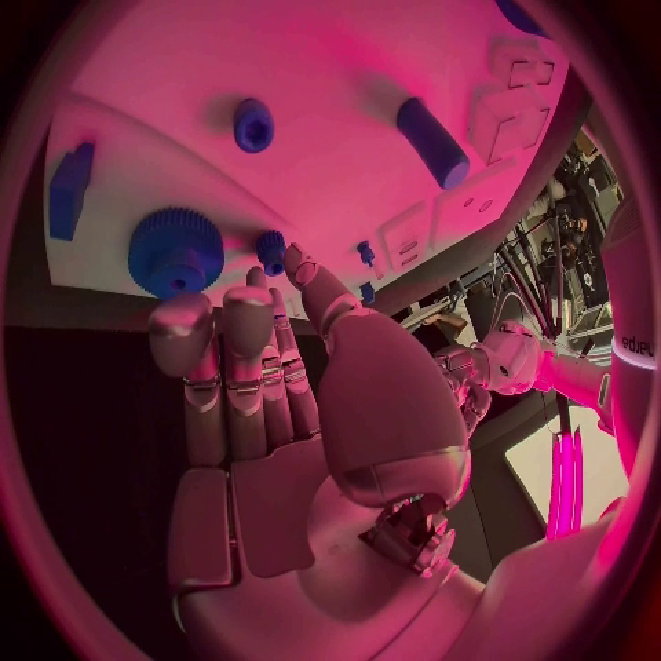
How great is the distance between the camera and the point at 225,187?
0.076 m

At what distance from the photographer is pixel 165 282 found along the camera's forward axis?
8.0cm

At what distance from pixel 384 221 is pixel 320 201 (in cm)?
7.8

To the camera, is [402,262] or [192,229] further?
[402,262]

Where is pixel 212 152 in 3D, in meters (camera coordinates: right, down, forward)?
(-0.043, -0.054, 0.050)

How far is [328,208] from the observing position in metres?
0.113

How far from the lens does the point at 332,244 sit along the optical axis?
15.8 centimetres

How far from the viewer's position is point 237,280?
0.148 meters

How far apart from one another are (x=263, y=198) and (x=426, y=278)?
0.416 meters

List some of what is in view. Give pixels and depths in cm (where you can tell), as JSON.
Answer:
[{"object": "blue gear", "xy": [176, 251], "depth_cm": 7.7}, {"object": "blue cylinder", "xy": [435, 142], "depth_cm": 5.1}, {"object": "blue peg", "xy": [254, 124]}]

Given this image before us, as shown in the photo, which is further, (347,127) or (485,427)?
(485,427)

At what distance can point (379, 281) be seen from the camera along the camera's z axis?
0.293m

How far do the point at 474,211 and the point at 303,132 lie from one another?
0.231 metres

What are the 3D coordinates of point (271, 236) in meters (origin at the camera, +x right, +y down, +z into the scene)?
(-0.036, -0.051, 0.115)

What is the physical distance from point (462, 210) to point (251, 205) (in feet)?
0.711

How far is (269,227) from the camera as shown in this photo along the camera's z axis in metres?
0.115

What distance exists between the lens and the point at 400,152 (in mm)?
83

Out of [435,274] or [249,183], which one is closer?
[249,183]
